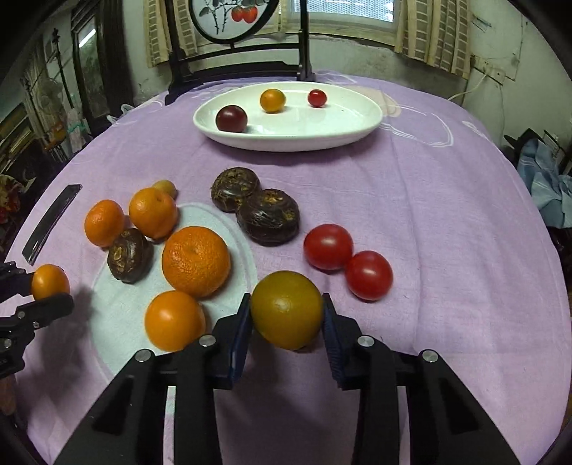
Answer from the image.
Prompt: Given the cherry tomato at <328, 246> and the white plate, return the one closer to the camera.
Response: The cherry tomato.

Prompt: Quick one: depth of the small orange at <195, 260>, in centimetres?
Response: 11.7 centimetres.

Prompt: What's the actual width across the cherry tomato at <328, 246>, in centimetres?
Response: 3.0 centimetres.

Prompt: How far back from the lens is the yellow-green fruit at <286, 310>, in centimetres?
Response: 9.7 centimetres.

